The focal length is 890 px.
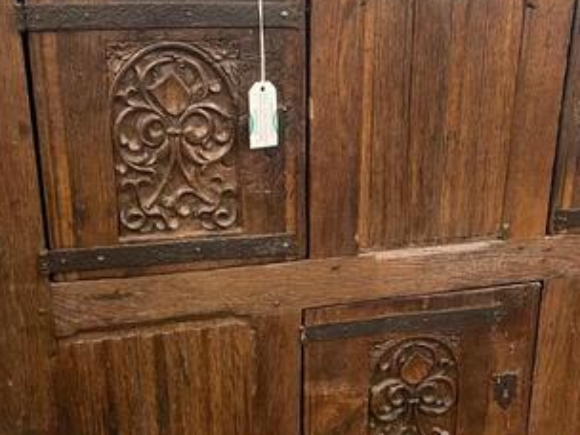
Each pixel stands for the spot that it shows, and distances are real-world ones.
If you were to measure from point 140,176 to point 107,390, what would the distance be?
36 centimetres

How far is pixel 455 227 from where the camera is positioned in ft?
5.25

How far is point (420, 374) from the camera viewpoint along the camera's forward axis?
5.45ft

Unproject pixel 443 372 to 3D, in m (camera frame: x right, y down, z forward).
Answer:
(0.29, 0.30, 1.68)

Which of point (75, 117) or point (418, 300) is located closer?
point (75, 117)

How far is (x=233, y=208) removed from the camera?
1471mm

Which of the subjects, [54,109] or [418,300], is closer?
[54,109]

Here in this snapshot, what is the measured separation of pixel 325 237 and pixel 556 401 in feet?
2.09

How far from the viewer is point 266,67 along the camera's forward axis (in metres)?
1.42

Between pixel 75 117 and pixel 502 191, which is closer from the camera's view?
pixel 75 117

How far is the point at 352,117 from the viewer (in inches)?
58.4

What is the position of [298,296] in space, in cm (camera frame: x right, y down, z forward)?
(2, 14, 154)

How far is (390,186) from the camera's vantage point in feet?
5.06

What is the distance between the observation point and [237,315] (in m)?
1.51

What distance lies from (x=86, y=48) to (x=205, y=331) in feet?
1.61

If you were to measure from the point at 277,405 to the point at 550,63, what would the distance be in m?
0.78

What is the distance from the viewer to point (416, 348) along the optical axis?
164 cm

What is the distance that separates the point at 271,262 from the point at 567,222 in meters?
0.58

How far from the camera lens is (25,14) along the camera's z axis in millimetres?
1300

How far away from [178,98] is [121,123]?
94mm

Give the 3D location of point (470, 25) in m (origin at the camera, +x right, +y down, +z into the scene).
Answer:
(0.30, -0.32, 1.50)
